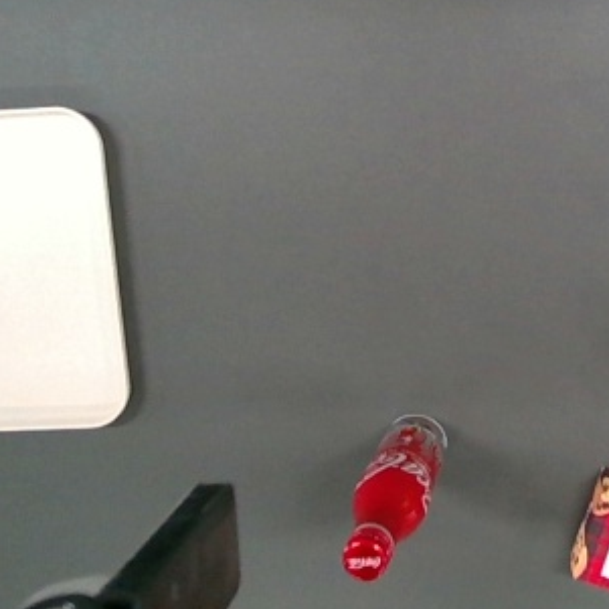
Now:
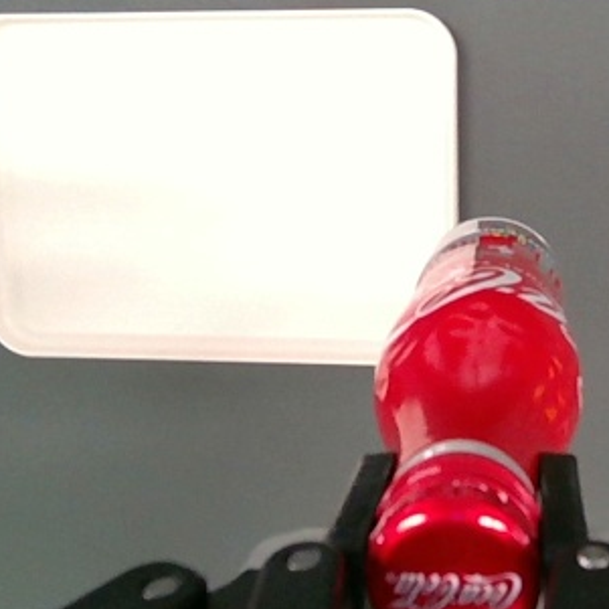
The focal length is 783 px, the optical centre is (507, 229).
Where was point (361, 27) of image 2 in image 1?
[21, 123]
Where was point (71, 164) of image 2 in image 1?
out of view
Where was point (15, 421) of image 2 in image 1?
out of view
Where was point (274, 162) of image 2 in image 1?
out of view
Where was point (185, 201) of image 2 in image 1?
out of view
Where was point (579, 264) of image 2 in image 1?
[236, 325]
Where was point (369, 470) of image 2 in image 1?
on the gripper
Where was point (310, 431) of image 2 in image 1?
[11, 492]
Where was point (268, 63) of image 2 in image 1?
out of view
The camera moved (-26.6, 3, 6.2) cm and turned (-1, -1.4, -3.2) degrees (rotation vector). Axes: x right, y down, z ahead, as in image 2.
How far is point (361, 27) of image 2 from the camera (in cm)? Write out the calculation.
In image 1: (21, 123)
Lens distortion: too large to triangulate
Depth ≈ 57.5 cm
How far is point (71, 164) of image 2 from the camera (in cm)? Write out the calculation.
In image 1: out of view, so can't triangulate
Depth ≈ 60.1 cm
